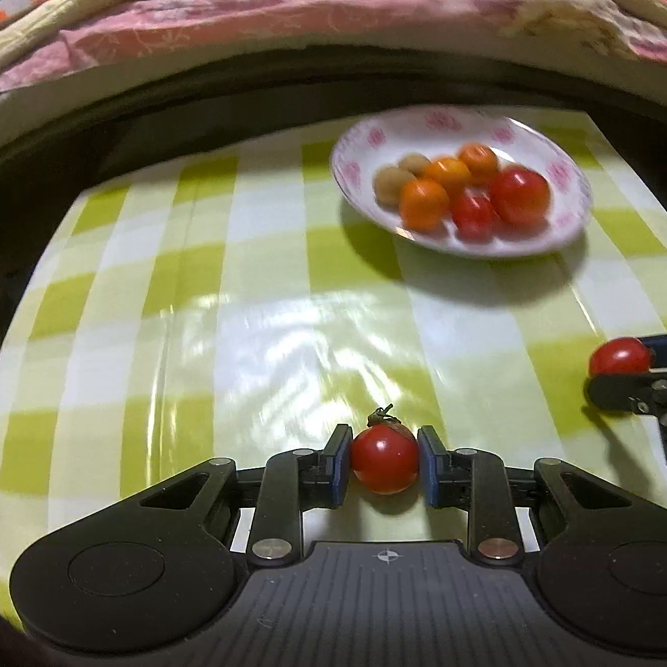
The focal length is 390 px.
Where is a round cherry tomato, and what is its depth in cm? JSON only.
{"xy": [384, 457], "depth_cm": 13.5}
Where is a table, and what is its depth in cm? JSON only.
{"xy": [182, 307], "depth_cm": 20.8}
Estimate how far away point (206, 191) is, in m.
0.266
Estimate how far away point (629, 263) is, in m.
0.236
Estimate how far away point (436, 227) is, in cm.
23.3
